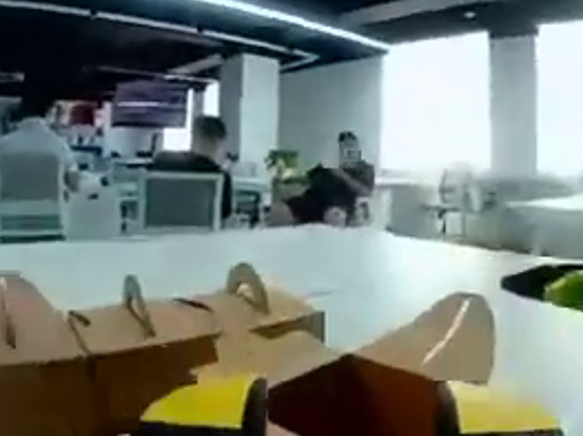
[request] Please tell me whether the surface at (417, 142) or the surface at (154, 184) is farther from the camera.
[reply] surface at (417, 142)
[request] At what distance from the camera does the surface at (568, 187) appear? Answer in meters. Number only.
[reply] 3.76
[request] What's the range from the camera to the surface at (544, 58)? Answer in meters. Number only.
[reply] 3.88
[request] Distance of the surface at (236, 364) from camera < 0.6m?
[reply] Yes
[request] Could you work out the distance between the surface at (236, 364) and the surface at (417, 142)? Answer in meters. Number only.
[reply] 4.93
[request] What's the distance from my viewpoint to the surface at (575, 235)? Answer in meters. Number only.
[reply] 2.11
